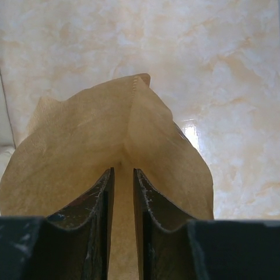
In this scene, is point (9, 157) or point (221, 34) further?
point (9, 157)

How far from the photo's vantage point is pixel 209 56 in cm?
30.6

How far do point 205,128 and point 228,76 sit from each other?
75mm

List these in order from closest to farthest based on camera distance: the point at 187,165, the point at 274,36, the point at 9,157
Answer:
the point at 187,165, the point at 274,36, the point at 9,157

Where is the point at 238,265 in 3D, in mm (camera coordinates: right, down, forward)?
(13, 17, 31)

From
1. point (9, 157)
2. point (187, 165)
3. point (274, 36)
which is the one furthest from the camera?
point (9, 157)

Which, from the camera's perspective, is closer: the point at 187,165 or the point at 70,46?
the point at 187,165

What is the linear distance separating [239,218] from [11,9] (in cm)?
44.1

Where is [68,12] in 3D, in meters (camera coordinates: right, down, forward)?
(-0.097, -0.174, 0.305)

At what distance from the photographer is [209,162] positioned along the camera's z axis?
1.076 ft

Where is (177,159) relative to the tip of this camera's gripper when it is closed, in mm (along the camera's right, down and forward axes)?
(35, -9, 1)

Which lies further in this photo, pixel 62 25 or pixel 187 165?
pixel 62 25

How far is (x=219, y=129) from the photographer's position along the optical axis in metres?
0.320

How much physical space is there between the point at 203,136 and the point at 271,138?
91mm

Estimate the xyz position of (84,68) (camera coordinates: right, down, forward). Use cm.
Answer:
(-7.8, -9.9, 31.6)

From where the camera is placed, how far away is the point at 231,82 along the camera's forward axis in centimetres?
31.0

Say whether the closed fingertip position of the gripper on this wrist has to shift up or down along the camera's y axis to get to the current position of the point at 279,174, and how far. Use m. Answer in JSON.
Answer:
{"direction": "down", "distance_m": 0.027}

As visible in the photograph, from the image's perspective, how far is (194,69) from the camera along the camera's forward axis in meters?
0.310

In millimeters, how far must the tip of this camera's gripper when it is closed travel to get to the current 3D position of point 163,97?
191

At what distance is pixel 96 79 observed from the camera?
31.7 centimetres

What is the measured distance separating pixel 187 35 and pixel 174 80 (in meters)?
0.060

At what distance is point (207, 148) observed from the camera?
1.067ft

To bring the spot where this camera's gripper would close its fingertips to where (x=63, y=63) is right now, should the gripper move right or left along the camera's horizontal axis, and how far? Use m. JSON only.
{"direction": "left", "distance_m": 0.096}

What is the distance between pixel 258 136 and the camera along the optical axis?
0.320 meters

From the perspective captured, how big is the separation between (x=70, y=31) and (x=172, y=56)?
144 mm

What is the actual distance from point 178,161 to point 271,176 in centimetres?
24.3

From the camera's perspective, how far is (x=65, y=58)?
31.5cm
